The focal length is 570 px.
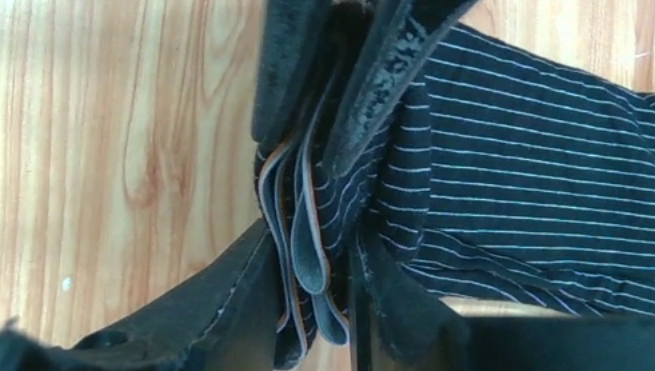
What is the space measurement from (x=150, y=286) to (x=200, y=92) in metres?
0.056

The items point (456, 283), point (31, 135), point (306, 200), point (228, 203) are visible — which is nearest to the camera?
point (306, 200)

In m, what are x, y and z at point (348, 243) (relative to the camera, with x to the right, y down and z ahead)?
(0.005, 0.013, 0.128)

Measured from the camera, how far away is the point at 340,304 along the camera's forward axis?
0.133 meters

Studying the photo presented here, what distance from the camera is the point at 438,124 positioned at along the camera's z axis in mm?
194

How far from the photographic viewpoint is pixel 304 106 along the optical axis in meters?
0.098

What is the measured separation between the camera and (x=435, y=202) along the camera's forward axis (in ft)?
0.641

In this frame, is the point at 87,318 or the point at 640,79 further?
the point at 640,79

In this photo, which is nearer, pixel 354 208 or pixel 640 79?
pixel 354 208

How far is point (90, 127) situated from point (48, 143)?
1.1 centimetres

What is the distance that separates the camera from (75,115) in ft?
0.495

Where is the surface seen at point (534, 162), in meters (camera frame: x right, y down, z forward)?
(0.078, -0.009, 0.213)

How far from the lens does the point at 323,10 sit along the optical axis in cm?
7.8

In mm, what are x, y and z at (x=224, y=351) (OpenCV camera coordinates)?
(-16, 25, 88)

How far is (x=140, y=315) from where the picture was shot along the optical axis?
0.284 feet

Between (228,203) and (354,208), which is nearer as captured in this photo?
(354,208)

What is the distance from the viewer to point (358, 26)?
0.090 m

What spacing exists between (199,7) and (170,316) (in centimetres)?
10.8

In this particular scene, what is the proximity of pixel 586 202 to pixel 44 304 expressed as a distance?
0.628 feet

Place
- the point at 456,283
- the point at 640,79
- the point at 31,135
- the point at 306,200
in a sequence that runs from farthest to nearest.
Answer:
the point at 640,79, the point at 456,283, the point at 31,135, the point at 306,200

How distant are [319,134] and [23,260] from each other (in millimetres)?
93

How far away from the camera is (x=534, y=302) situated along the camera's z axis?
0.212m

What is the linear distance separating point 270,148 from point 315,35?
3.0cm
